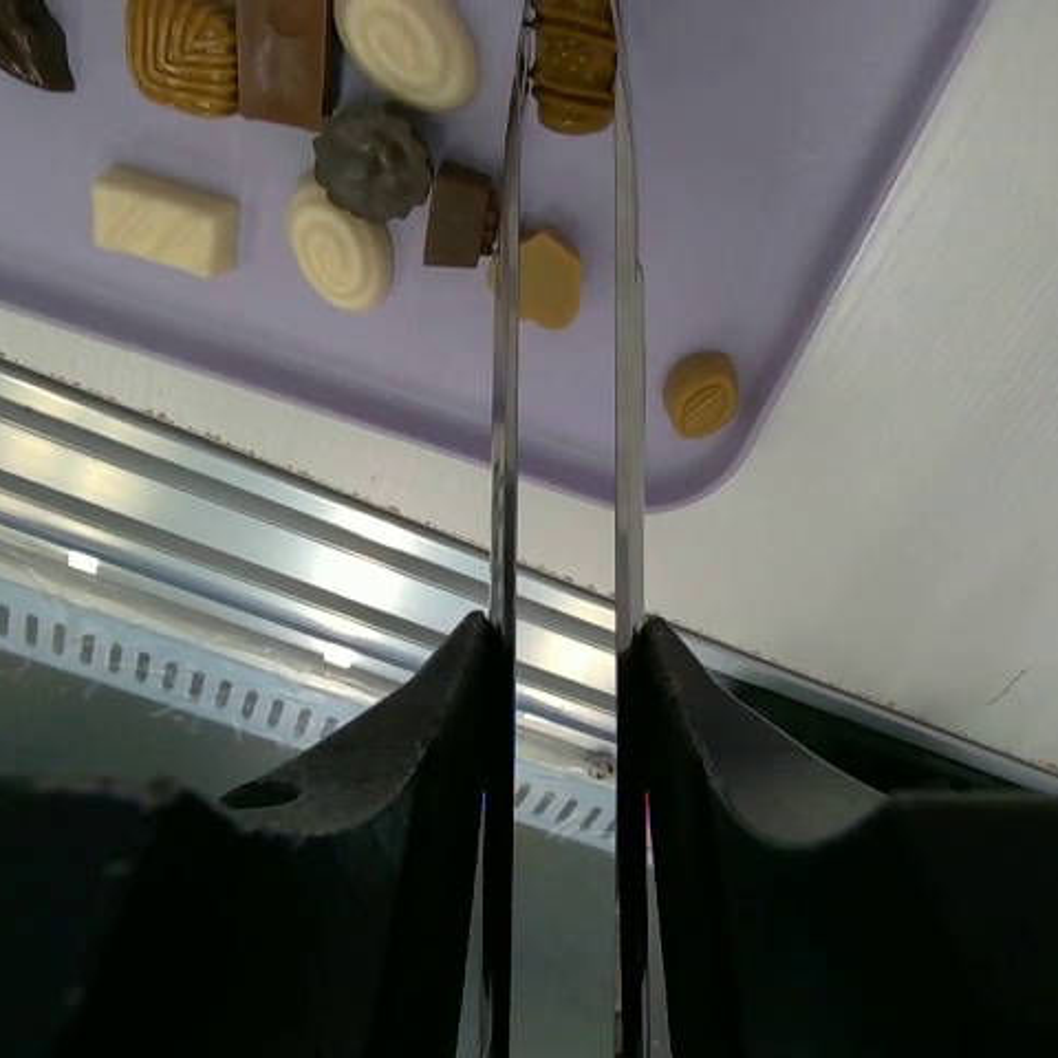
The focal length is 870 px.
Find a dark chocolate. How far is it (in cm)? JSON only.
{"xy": [371, 155], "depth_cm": 21.4}
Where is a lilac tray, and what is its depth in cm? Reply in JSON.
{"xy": [779, 109], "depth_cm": 22.1}
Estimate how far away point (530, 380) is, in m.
0.267
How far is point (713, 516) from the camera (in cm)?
29.4
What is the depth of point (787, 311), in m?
0.250
